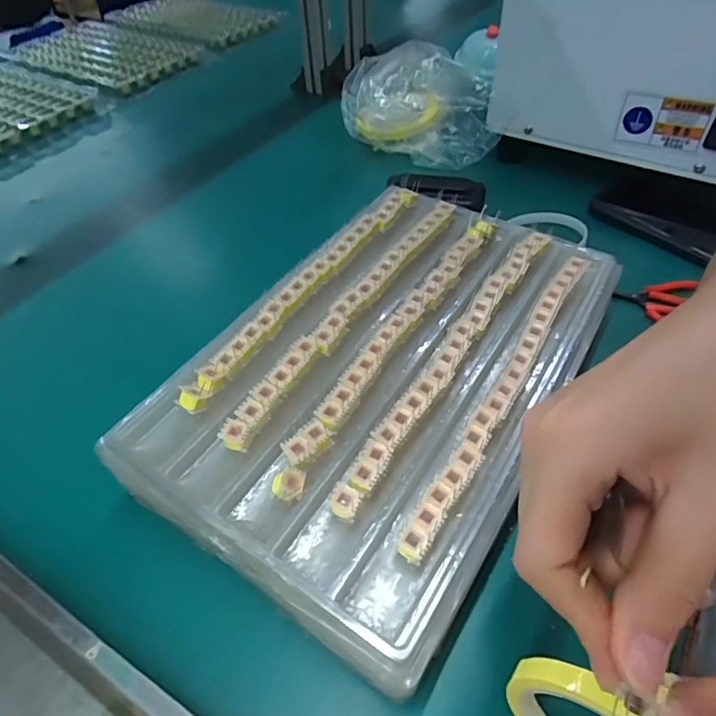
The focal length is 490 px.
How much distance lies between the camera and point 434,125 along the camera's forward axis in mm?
596

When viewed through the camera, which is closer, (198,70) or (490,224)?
(490,224)

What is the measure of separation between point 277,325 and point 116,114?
2.077 ft

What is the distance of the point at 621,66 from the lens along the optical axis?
20.95 inches

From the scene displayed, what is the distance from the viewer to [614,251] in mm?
504

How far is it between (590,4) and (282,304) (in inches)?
15.09

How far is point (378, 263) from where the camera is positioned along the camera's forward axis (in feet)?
1.224

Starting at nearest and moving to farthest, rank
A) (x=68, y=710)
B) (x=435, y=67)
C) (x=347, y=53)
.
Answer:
1. (x=68, y=710)
2. (x=435, y=67)
3. (x=347, y=53)

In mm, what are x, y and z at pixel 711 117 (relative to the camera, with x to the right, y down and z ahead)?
(308, -209, 430)

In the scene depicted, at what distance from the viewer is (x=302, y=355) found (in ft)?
1.031

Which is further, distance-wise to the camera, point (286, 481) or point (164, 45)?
point (164, 45)

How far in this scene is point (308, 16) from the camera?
2.294 ft

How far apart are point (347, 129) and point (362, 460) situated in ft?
1.765

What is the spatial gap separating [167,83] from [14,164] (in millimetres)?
280

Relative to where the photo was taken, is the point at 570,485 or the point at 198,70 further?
the point at 198,70

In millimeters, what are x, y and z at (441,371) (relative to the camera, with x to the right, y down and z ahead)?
(52, 8, 304)

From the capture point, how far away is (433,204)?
41.7 cm

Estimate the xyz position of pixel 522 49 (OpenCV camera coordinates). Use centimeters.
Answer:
(18.2, -34.0, 54.4)

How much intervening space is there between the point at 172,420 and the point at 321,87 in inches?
25.24

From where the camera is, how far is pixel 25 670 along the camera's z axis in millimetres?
268

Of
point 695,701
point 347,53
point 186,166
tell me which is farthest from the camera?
point 347,53

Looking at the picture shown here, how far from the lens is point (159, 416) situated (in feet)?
0.964

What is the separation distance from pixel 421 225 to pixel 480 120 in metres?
0.228
